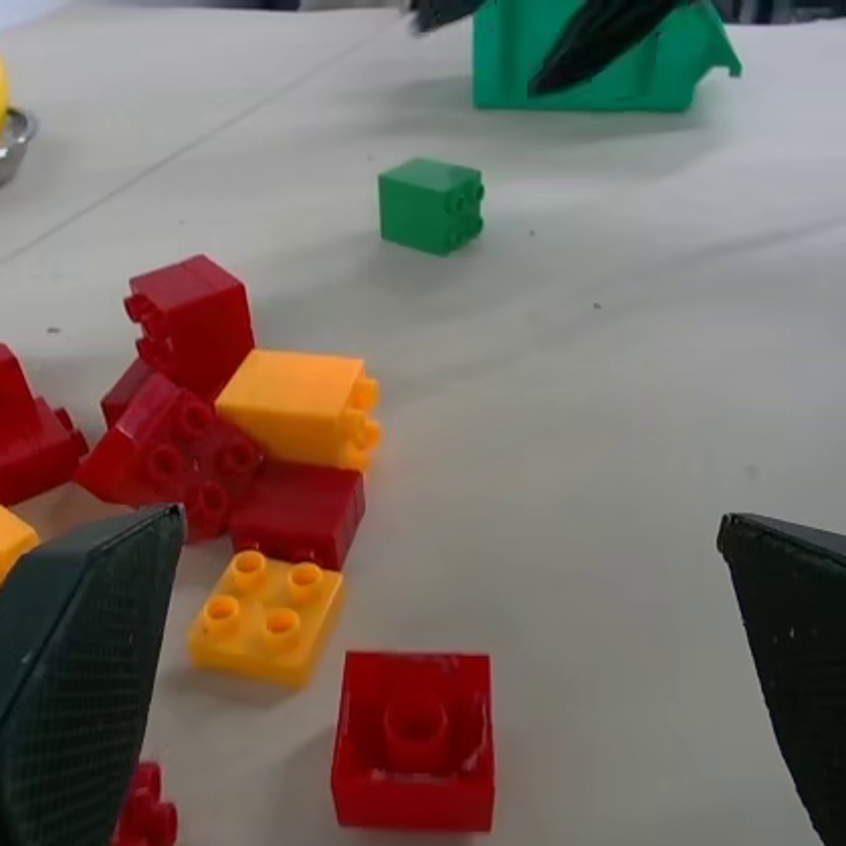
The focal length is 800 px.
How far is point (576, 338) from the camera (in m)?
0.299
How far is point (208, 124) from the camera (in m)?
0.537
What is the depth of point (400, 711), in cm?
15.1
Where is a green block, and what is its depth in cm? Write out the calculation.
Pixel: (431, 200)
Endpoints: (381, 204), (479, 209)
Size in the image = sqrt((479 - 381)^2 + (209 - 204)^2) = 98 px
Actual size ≈ 4.5 cm
Distance from the camera = focal length * actual size / size in the image = 800 * 4.5 / 98 = 36.7 cm
